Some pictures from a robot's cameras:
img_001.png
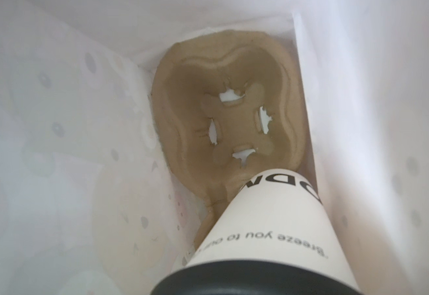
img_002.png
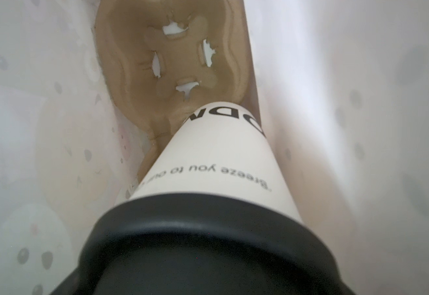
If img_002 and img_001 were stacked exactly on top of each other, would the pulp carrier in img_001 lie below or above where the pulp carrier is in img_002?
below
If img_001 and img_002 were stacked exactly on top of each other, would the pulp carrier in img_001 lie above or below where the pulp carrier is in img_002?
below
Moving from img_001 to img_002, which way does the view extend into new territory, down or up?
down
